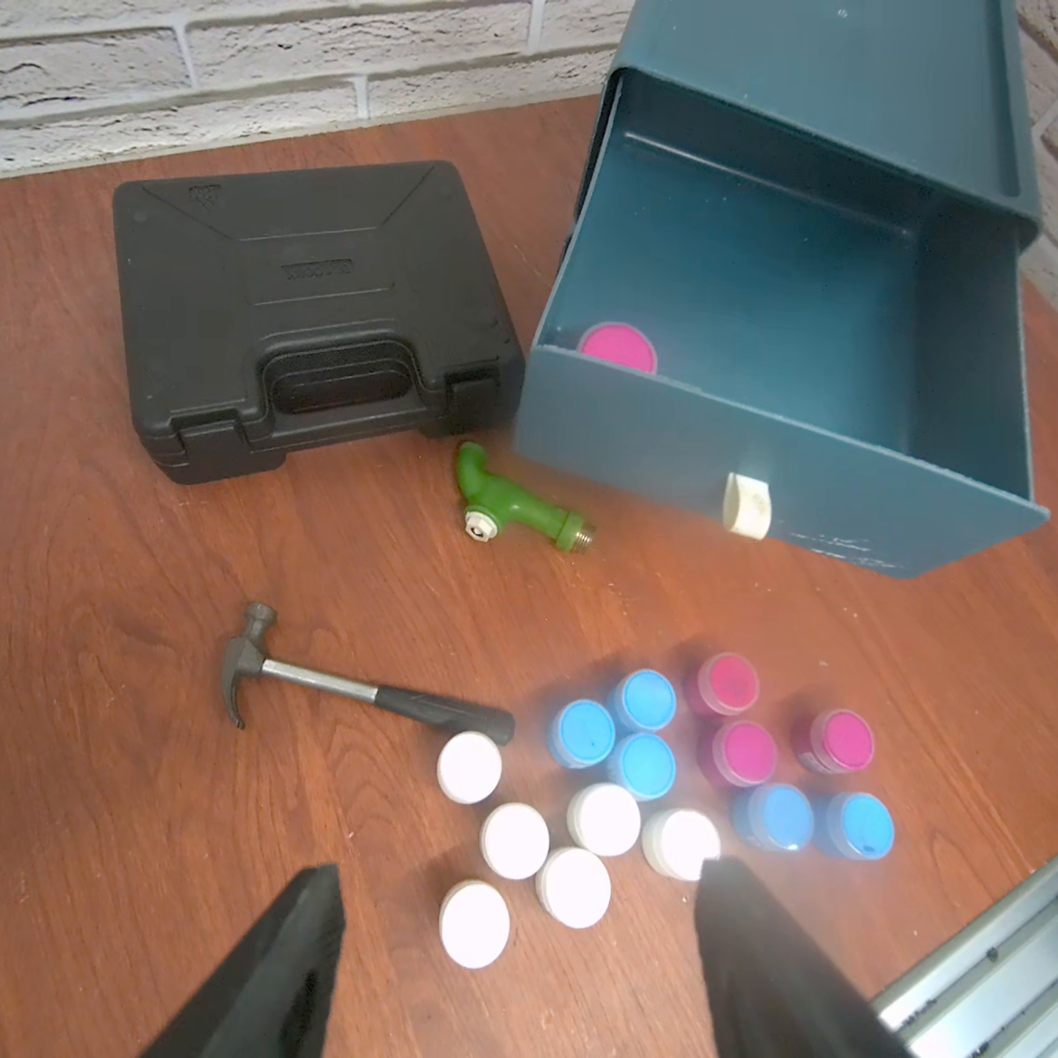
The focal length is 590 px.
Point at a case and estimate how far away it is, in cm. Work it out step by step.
Pixel: (314, 311)
Edge pixels: (123, 336), (504, 303)
Size in the image = sqrt((504 - 123)**2 + (336 - 303)**2) = 382 px
True size ~ 22.8 cm
Depth = focal length * true size / size in the image = 590 * 22.8 / 382 = 35.2 cm
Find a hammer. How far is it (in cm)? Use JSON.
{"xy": [331, 681], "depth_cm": 34.4}
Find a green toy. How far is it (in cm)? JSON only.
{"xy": [517, 499], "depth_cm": 39.0}
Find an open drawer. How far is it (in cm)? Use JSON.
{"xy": [837, 485], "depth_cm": 20.8}
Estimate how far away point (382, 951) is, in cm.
30.8
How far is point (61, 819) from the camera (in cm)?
30.9
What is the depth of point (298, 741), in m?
0.34
